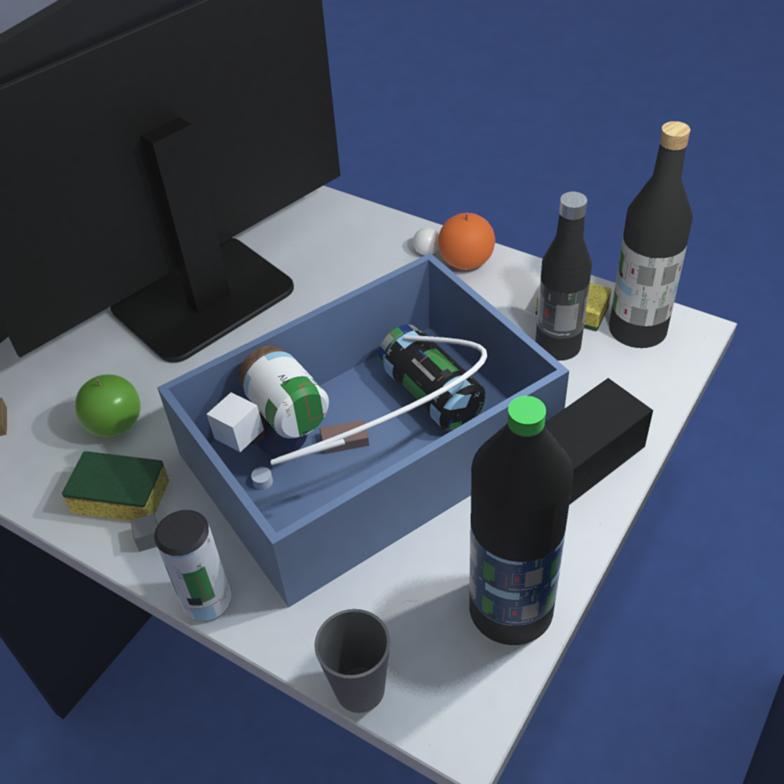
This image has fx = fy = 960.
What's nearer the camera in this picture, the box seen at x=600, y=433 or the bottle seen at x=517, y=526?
The bottle.
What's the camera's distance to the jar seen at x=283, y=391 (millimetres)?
~1039 mm.
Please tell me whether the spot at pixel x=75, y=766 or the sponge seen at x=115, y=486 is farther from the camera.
The spot at pixel x=75, y=766.
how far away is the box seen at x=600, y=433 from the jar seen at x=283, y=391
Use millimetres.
~354 mm.
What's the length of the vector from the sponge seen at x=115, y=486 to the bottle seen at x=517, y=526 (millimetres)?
~500 mm.
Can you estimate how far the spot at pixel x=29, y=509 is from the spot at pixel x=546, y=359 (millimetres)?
~622 mm.
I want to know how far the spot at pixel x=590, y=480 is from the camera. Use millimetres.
~1086 mm.
